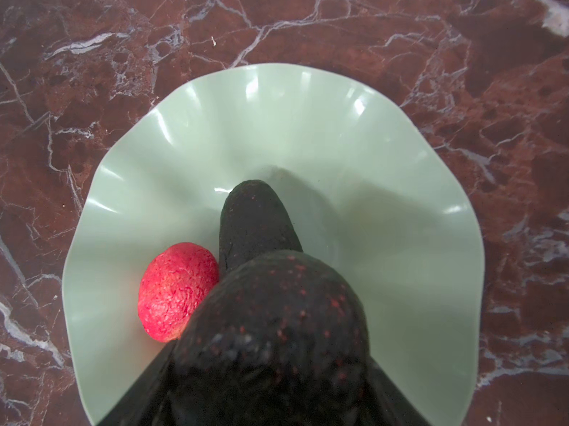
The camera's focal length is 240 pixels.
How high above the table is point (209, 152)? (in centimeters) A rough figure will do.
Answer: ~3 cm.
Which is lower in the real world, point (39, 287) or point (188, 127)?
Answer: Point (39, 287).
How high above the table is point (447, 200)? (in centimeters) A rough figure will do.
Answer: ~6 cm.
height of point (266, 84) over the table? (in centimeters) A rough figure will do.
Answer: ~6 cm.
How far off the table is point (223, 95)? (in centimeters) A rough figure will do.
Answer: ~6 cm.
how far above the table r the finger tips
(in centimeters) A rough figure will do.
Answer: ~9 cm.
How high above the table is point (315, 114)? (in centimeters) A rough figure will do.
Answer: ~5 cm.
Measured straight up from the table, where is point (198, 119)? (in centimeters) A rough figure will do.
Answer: ~5 cm.
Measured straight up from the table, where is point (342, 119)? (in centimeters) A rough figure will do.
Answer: ~5 cm.
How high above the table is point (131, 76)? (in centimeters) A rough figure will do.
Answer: ~0 cm.
